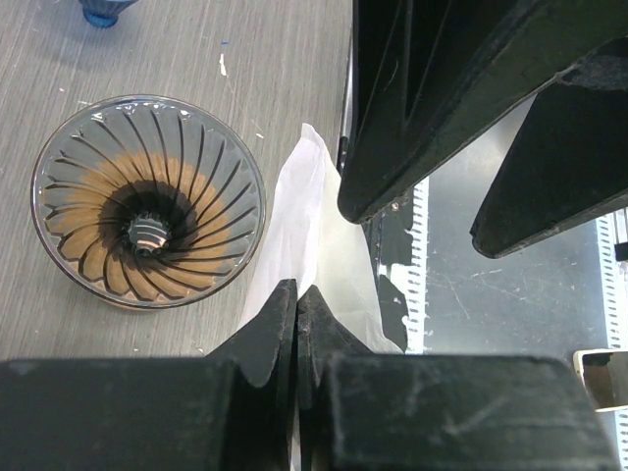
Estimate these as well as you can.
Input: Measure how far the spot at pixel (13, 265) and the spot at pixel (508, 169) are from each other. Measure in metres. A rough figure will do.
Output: approximately 0.37m
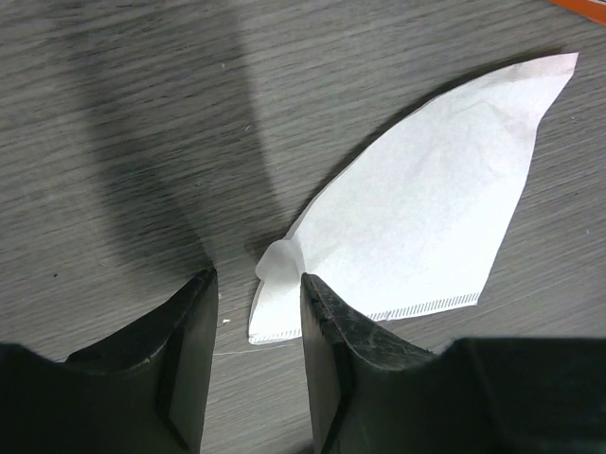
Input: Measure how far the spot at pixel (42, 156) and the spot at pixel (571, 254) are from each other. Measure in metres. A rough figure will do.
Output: approximately 0.24m
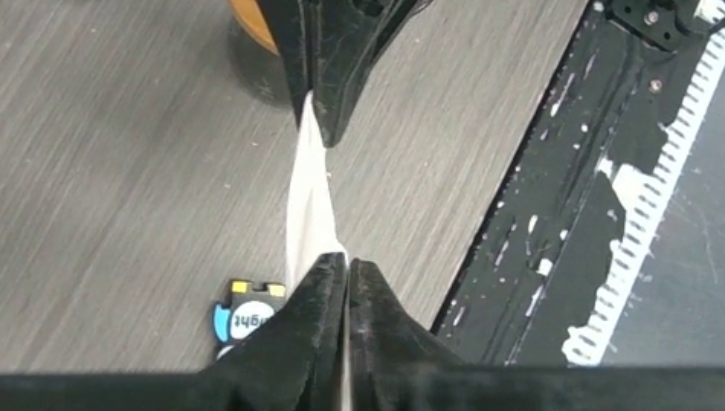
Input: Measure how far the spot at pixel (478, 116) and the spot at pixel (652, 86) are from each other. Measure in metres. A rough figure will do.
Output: approximately 0.15m
